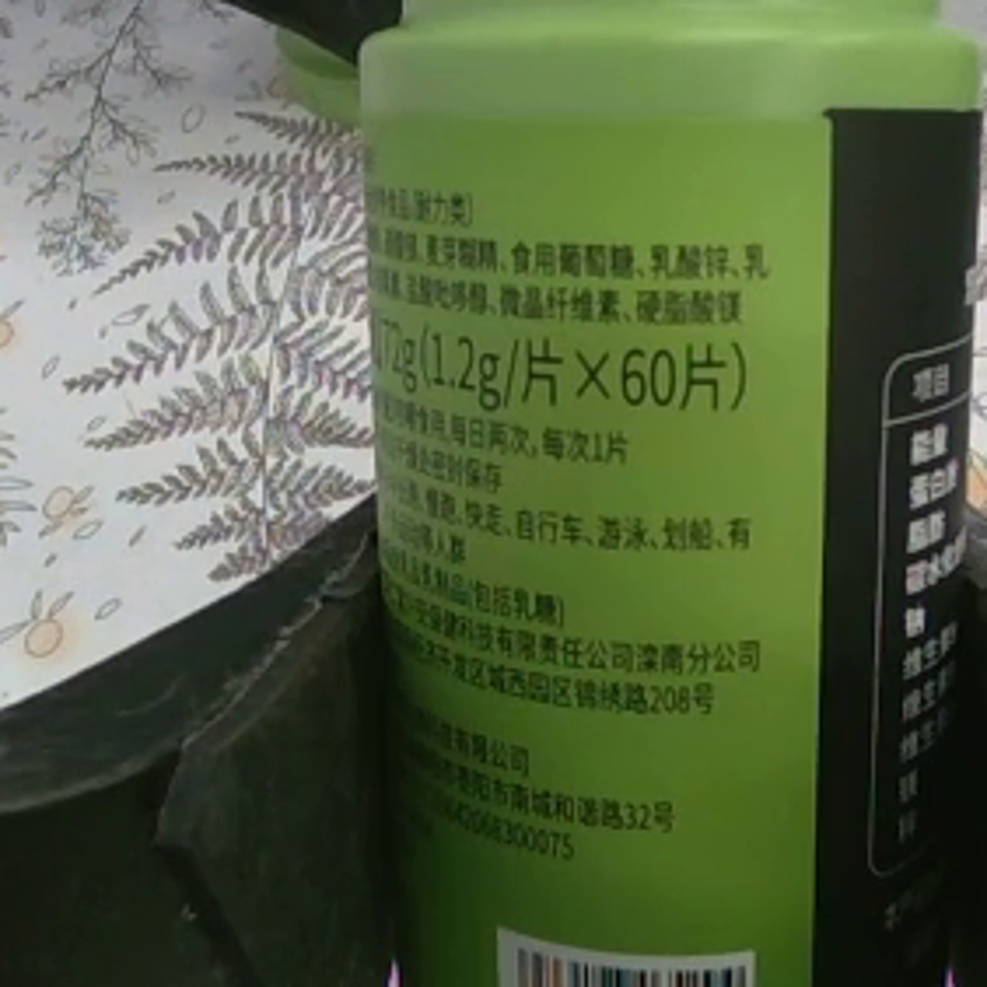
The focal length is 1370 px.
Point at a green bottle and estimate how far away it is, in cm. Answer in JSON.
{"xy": [670, 92], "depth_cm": 8.7}
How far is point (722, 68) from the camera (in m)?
0.087
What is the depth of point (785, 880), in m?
0.097
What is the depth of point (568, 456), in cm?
9.2
